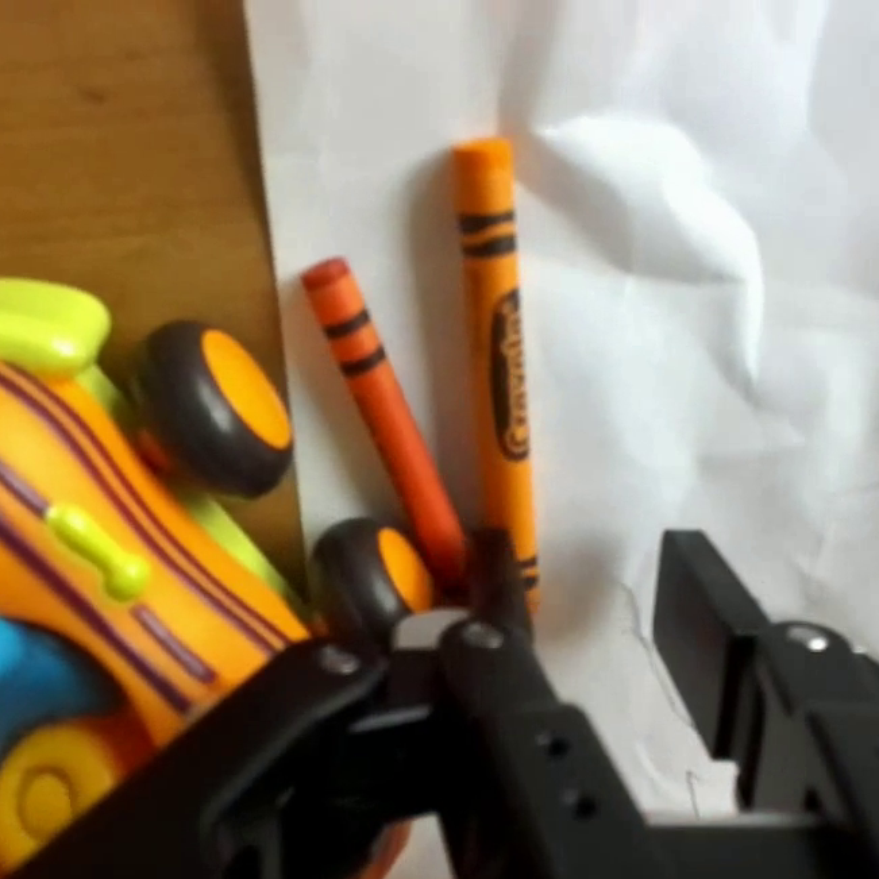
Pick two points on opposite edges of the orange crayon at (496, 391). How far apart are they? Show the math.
Real size ≈ 6.3 cm
Endpoints: (480, 140), (505, 529)
Apparent size = √((505 - 480)² + (529 - 140)²) = 390 px
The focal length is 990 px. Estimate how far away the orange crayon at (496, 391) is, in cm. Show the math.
Depth = focal length × real size / apparent size = 990 × 6.3 / 390 = 16.0 cm
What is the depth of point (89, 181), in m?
0.143
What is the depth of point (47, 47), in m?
0.135
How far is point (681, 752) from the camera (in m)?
0.196
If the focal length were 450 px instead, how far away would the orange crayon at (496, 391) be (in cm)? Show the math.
Depth = focal length × real size / apparent size = 450 × 6.3 / 390 = 7.3 cm
